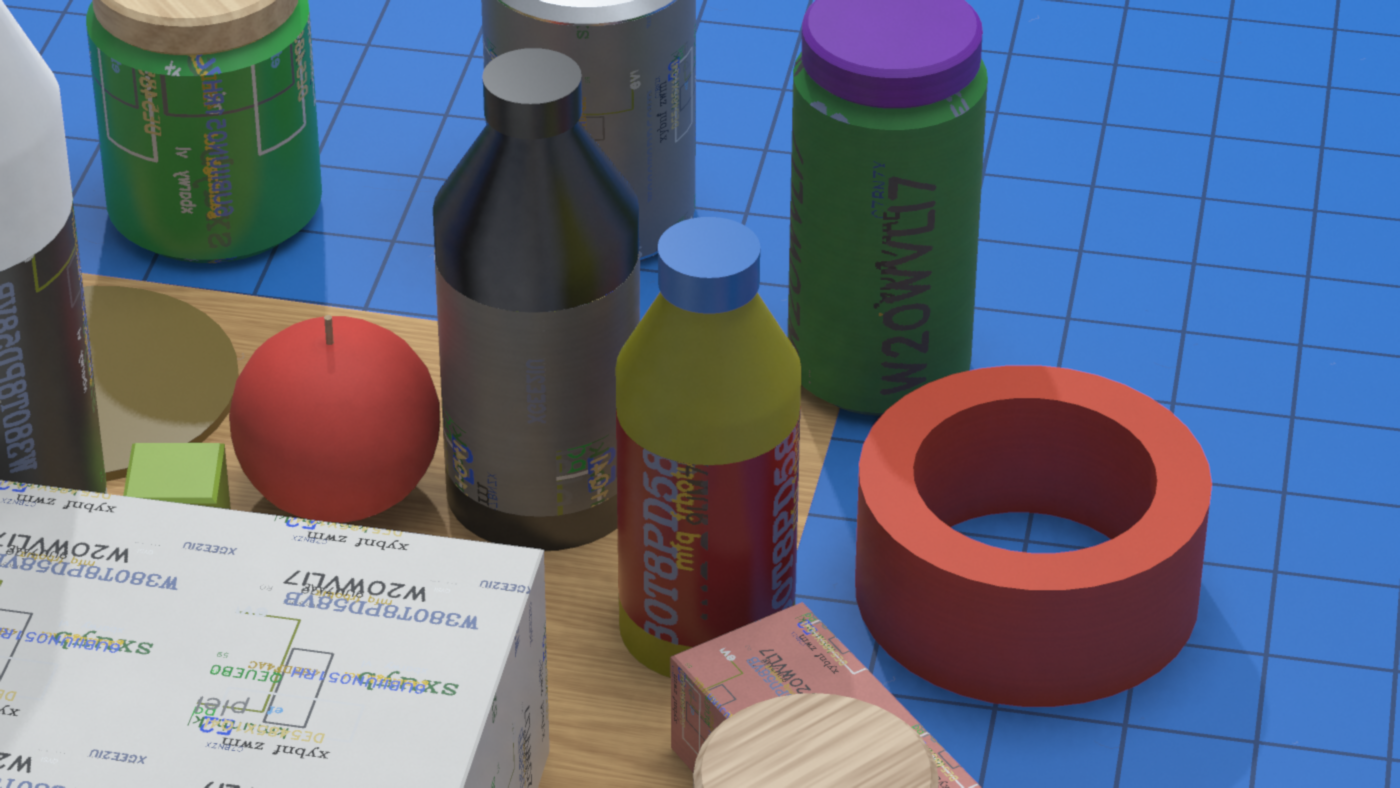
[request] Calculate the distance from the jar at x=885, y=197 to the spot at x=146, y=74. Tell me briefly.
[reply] Around 0.26 m.
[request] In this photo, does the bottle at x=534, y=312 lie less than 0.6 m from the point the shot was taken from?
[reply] No.
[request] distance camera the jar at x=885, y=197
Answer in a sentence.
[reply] It's roughly 1.26 m from the lens.
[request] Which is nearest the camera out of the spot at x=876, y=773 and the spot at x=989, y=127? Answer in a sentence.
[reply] It looks like the spot at x=876, y=773 is nearer.
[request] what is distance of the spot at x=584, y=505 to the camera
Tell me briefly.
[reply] Depth: 1.26 m.
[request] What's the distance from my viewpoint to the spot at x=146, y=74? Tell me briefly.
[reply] Close to 1.34 m.
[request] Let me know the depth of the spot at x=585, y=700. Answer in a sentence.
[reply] I'd say 1.21 m.
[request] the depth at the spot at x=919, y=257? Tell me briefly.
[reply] Approximately 1.28 m.
